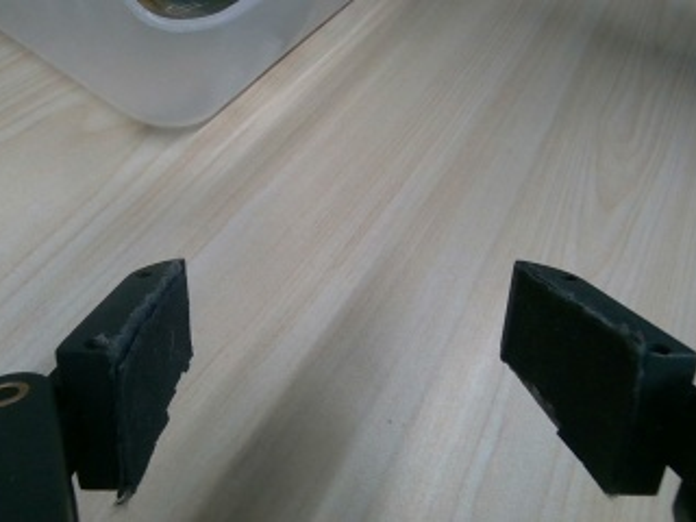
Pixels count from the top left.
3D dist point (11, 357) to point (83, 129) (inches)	3.2
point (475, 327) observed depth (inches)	6.6
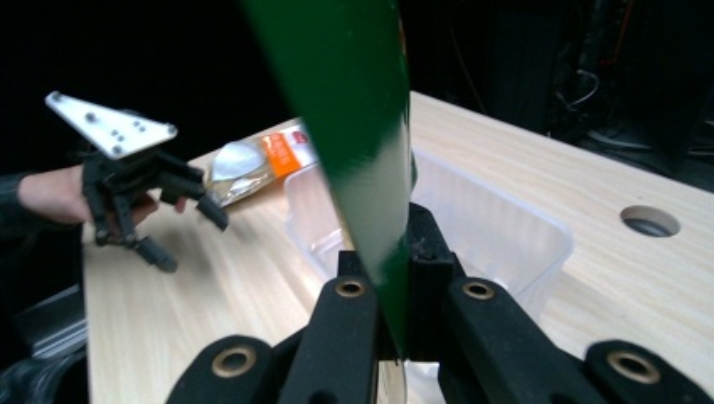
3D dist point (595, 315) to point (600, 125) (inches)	67.4
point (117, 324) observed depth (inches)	14.5
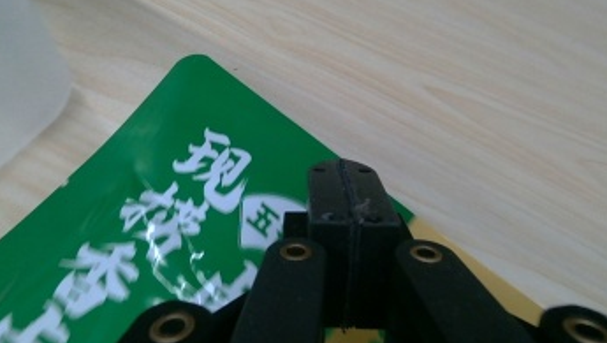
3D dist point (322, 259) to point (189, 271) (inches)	1.9
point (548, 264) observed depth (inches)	5.5
